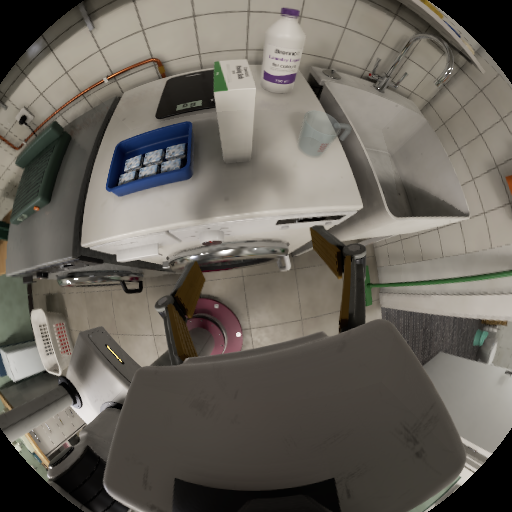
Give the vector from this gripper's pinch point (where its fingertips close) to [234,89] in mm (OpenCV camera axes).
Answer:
(-24, -196, -19)

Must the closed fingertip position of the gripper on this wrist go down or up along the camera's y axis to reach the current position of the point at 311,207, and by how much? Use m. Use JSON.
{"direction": "up", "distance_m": 0.088}

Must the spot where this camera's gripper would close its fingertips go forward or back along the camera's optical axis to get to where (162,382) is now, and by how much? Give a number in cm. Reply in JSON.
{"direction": "back", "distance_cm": 12.7}

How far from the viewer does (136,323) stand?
1040 millimetres

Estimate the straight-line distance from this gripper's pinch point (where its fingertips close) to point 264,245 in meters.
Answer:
0.34

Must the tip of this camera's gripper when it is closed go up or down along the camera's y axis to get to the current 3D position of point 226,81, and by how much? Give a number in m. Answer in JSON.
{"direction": "up", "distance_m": 0.218}

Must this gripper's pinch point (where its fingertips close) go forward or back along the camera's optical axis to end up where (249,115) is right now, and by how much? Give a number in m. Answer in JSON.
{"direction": "forward", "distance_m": 0.027}

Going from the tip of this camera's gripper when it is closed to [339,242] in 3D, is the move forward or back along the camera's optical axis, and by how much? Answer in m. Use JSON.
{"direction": "back", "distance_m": 0.044}

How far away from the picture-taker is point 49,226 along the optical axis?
0.27m

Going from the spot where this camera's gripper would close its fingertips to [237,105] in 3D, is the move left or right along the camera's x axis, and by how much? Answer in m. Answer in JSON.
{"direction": "left", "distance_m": 0.023}

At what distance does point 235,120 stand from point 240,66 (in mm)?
92

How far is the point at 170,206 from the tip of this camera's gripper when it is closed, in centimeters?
21.1

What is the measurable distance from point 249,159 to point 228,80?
15.8 centimetres

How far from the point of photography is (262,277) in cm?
113.4

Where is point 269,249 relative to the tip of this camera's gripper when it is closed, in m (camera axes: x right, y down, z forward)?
(0.039, -0.021, 0.354)

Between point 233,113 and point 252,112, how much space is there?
0.082ft

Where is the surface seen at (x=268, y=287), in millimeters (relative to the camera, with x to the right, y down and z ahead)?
(77, 193, 1128)

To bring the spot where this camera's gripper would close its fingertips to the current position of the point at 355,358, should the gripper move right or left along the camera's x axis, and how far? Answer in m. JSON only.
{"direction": "right", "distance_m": 0.026}

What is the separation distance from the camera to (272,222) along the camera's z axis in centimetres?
35.1

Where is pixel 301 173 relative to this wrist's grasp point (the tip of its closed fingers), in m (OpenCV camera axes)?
(0.085, -0.157, 0.143)
